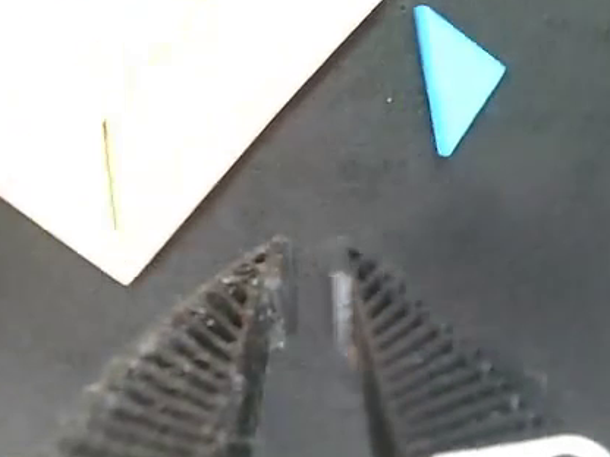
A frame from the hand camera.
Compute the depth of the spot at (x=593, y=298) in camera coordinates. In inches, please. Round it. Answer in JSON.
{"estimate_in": 10}
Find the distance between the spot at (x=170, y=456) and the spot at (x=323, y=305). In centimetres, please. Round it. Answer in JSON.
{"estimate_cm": 14}
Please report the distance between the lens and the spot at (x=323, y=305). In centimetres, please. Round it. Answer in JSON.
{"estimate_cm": 22}
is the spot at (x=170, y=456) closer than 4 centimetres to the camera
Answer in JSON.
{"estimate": false}
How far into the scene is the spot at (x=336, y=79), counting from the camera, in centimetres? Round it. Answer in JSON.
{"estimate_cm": 21}
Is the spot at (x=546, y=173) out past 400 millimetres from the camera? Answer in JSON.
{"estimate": false}
